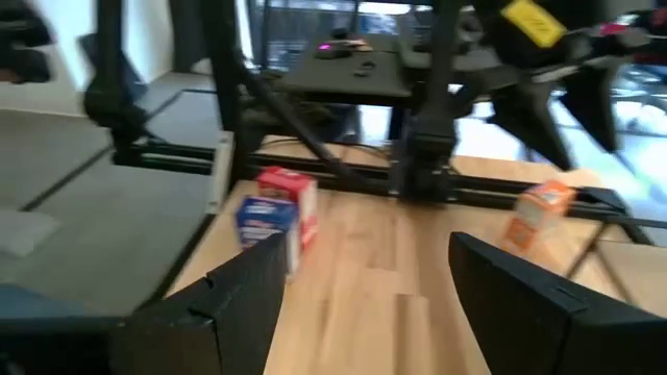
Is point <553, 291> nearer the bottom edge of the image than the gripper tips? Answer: Yes.
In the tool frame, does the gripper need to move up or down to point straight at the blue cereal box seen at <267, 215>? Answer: Down.
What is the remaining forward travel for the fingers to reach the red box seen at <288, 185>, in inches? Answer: 13.9 inches.
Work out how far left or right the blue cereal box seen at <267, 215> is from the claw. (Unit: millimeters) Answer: Left: 103 millimeters.
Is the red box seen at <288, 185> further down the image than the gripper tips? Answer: No.
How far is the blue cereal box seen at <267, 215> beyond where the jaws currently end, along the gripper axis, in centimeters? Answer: 29.2 centimeters.
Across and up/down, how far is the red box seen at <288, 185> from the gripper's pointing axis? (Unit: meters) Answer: Left: 0.084 meters, then down: 0.110 meters.
